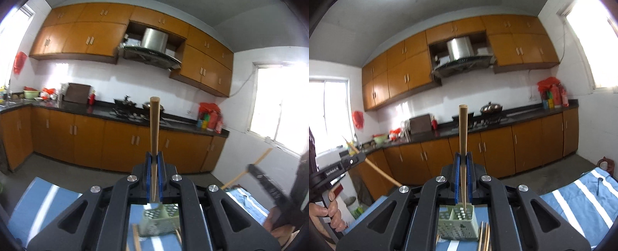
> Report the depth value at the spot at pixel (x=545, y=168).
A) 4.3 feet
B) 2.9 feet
A
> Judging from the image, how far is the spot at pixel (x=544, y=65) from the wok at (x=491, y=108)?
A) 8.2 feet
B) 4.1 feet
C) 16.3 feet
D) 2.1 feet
B
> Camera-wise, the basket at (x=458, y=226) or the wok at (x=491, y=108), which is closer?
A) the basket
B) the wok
A
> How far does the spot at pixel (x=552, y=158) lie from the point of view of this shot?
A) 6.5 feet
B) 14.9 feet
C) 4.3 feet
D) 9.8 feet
C
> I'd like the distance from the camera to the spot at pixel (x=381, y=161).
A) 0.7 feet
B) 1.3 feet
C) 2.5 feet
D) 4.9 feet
D
